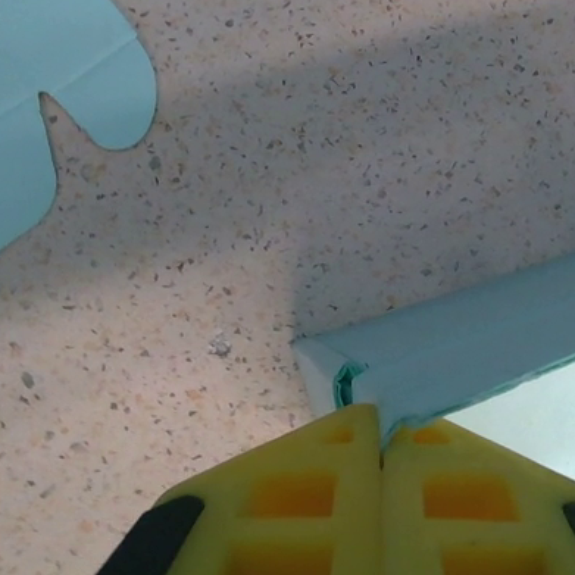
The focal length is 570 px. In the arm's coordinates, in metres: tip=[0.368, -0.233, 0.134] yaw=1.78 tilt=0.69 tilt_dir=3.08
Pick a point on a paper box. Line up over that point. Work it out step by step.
Paper box: pixel (566, 316)
Going straight down, the gripper lands at: (318, 387)
Error right in the picture: about 0.043 m
Error up in the picture: about 0.020 m
Picture right, in the arm's axes = (cos(yaw), sin(yaw)) = (cos(1.78), sin(1.78)) = (-0.208, 0.978)
Picture up, in the arm's axes = (-sin(yaw), cos(yaw)) = (-0.978, -0.208)
Move = error right * picture right + error up * picture up = 0.043 * (-0.208, 0.978) + 0.020 * (-0.978, -0.208) = (-0.029, 0.038) m
Goal = tip + move = (0.368, -0.233) + (-0.029, 0.038) = (0.339, -0.195) m
Distance to move = sqrt((-0.029)^2 + 0.038^2) = 0.048 m
Lined up before the move (within 0.02 m)? 0.048 >= 0.02, so no
